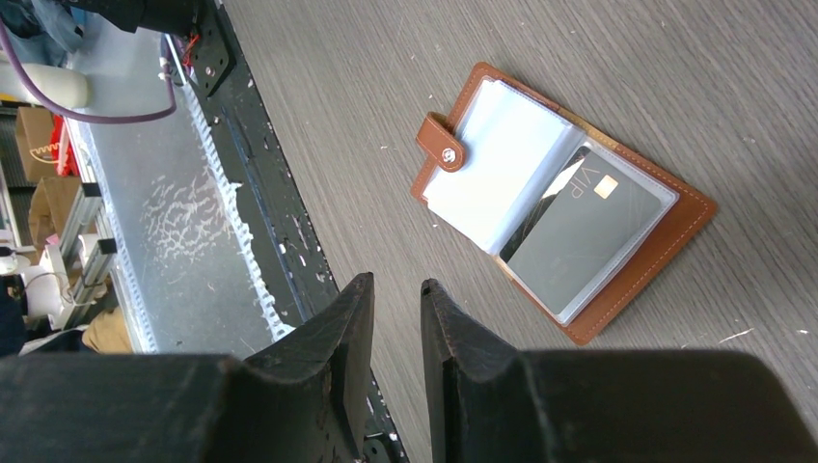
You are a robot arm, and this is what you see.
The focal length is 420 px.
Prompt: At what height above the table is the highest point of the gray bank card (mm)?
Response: 21

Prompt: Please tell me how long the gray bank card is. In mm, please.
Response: 92

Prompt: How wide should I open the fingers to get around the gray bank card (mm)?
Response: 58

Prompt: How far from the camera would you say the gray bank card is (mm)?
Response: 227

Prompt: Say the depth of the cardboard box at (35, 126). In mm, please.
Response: 3013

